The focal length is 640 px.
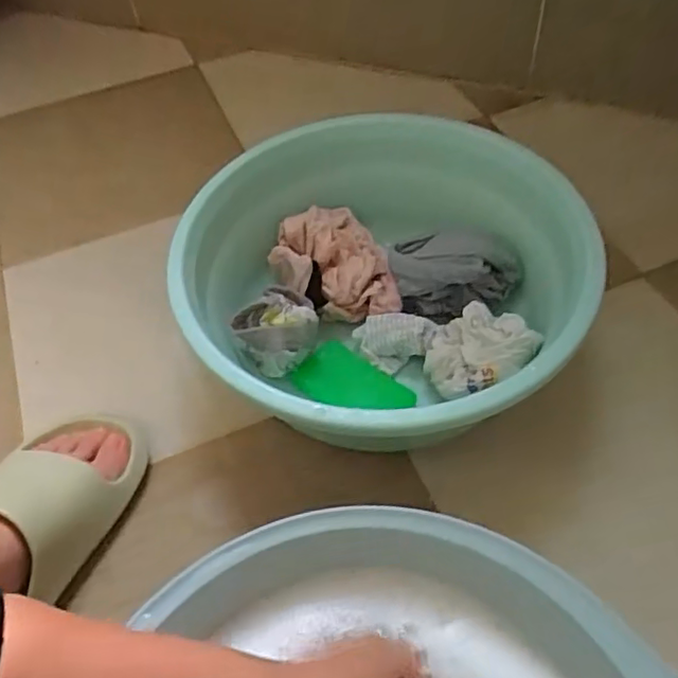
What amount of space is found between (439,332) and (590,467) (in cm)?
16.6

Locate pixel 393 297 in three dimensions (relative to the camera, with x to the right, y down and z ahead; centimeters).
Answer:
(5.1, -3.9, 60.1)

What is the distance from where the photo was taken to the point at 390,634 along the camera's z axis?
0.383m

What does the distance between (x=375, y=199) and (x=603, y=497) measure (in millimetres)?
339

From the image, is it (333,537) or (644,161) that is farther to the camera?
(644,161)

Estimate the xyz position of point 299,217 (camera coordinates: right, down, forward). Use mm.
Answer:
(-38, -116, 609)

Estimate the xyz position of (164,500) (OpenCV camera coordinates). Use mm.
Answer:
(-142, 132, 521)

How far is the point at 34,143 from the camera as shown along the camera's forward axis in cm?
83.8

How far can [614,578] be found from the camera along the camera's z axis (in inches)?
18.45

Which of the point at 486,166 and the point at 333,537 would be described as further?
the point at 486,166

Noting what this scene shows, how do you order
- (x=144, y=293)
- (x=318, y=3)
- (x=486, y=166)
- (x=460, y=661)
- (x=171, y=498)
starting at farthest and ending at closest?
(x=318, y=3), (x=144, y=293), (x=486, y=166), (x=171, y=498), (x=460, y=661)

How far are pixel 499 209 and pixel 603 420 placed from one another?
0.210m

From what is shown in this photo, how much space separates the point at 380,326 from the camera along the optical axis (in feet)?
1.906

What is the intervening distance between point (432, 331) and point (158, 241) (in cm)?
32.5

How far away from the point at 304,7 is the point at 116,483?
2.520 feet

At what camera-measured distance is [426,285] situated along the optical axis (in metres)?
0.575

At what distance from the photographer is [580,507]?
49.9cm

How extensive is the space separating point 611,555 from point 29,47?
3.990 ft

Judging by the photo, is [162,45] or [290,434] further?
[162,45]

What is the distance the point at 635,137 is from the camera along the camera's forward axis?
0.745 meters

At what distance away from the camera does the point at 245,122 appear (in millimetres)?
1053

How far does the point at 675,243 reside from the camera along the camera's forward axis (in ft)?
2.221

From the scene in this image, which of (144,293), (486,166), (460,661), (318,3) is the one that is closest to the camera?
(460,661)
